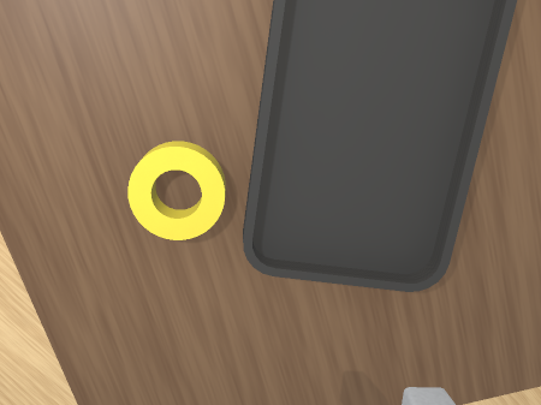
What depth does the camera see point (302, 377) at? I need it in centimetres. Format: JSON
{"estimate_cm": 41.2}
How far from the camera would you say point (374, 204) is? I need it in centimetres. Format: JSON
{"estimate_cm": 37.4}
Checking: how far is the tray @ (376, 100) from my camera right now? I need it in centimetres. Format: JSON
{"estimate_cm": 35.5}
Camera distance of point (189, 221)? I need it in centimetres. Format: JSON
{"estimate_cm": 35.4}
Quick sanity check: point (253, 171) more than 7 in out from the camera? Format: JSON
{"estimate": true}
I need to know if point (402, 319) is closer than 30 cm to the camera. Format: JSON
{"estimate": false}
